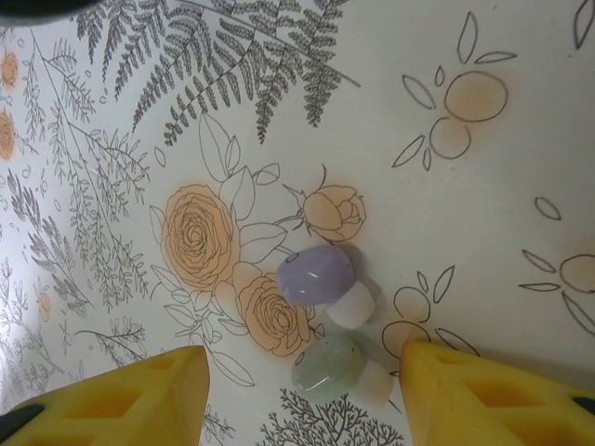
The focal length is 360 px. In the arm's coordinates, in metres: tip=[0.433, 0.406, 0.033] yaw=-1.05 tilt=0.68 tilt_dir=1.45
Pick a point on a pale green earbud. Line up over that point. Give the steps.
Pale green earbud: at (327, 367)
Spot straight below the gripper: (316, 352)
Gap right in the picture: about 0.004 m
Gap up in the picture: about -0.002 m
Picture right, in the arm's axes = (cos(yaw), sin(yaw)) = (cos(-1.05), sin(-1.05)) = (0.498, -0.867)
Picture up, in the arm's axes = (-sin(yaw), cos(yaw)) = (0.867, 0.498)
Move = gap right * picture right + gap up * picture up = 0.004 * (0.498, -0.867) + (-0.002) * (0.867, 0.498) = (0.000, -0.004) m
Goal = tip + move = (0.433, 0.406) + (0.000, -0.004) = (0.433, 0.402) m
Distance to move = sqrt(0.000^2 + (-0.004)^2) = 0.004 m
Already lined up (within 0.02 m)? 0.004 < 0.02, so yes
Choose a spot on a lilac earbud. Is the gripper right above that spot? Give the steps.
Lilac earbud: at (315, 275)
Spot straight below the gripper: (316, 352)
Gap right in the picture: about 0.003 m
Gap up in the picture: about 0.023 m
Picture right, in the arm's axes = (cos(yaw), sin(yaw)) = (cos(-1.05), sin(-1.05)) = (0.498, -0.867)
Picture up, in the arm's axes = (-sin(yaw), cos(yaw)) = (0.867, 0.498)
Move = gap right * picture right + gap up * picture up = 0.003 * (0.498, -0.867) + 0.023 * (0.867, 0.498) = (0.021, 0.009) m
Goal = tip + move = (0.433, 0.406) + (0.021, 0.009) = (0.454, 0.415) m
Distance to move = sqrt(0.021^2 + 0.009^2) = 0.023 m
Lined up (within 0.02 m)? 0.023 >= 0.02, so no
